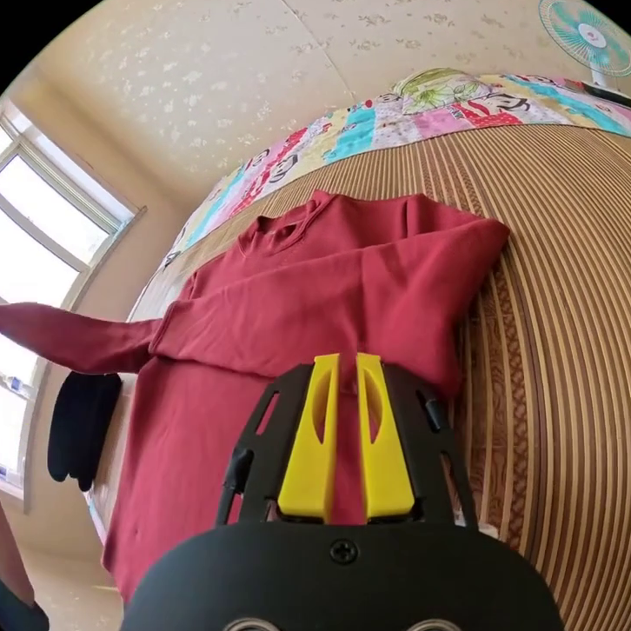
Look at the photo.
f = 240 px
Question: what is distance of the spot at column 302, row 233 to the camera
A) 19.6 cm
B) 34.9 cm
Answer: B

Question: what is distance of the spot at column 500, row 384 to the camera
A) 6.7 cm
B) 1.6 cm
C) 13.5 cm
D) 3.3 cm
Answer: C

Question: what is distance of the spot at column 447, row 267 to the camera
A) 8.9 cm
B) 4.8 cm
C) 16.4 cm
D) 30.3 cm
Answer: C

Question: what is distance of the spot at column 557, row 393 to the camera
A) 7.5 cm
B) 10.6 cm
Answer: B

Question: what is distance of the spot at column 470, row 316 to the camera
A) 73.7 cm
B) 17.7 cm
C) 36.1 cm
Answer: B

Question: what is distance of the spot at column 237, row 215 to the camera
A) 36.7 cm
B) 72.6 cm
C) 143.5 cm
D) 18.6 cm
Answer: B

